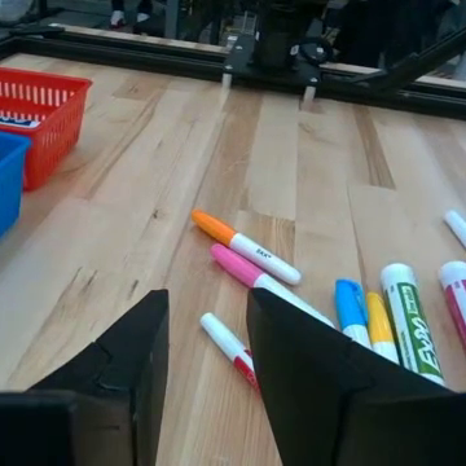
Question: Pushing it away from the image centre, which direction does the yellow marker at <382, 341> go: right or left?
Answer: right

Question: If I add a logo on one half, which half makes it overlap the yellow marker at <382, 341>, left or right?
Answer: right

